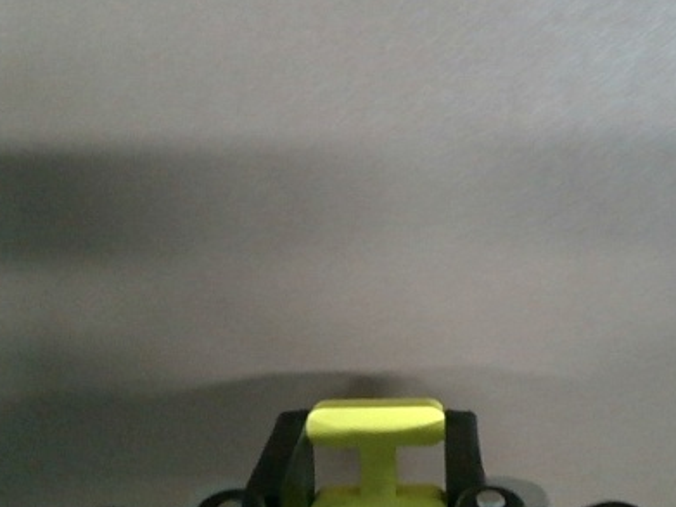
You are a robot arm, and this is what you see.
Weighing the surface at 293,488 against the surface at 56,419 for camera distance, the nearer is the surface at 293,488.
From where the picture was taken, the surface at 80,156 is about 182mm away.
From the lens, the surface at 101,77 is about 178mm away.
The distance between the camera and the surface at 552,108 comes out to 172mm.
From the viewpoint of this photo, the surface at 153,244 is 186mm away.
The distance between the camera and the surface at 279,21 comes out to 172mm.
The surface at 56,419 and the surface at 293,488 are 89mm apart.
